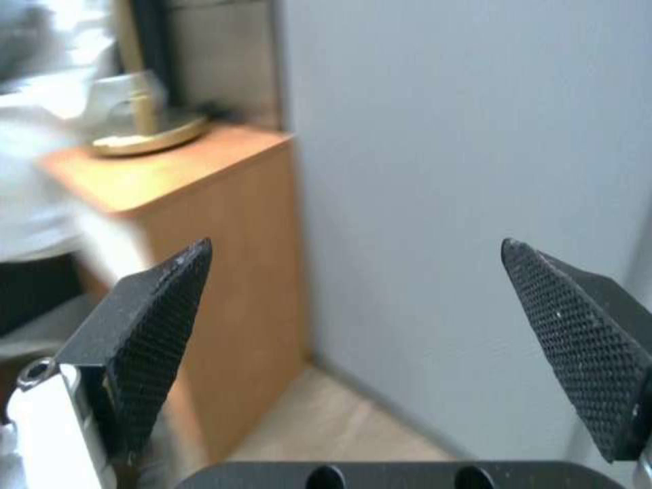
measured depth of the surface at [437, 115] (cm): 47
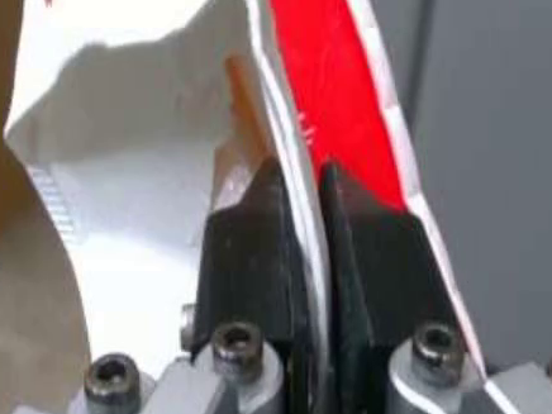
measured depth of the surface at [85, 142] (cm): 15
